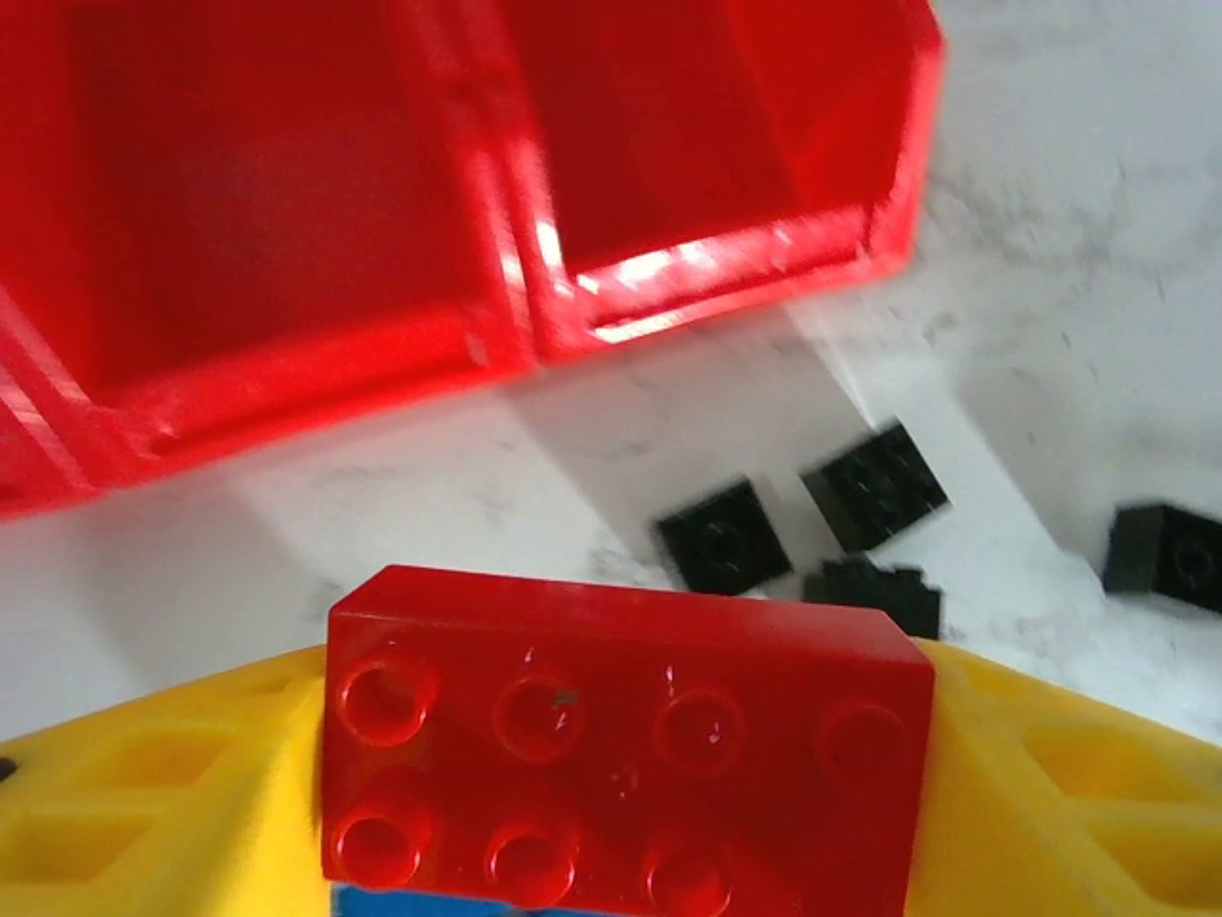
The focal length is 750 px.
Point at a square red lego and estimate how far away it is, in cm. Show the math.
Pixel: (541, 744)
Edges: (324, 725), (921, 779)
Size in pixels = sqrt((921 - 324)^2 + (779 - 725)^2) = 599 px
Actual size ≈ 6.3 cm
Depth = focal length * actual size / size in pixels = 750 * 6.3 / 599 = 7.9 cm
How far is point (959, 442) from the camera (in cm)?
25.7
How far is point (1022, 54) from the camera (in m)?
0.290
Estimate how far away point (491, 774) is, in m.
0.079
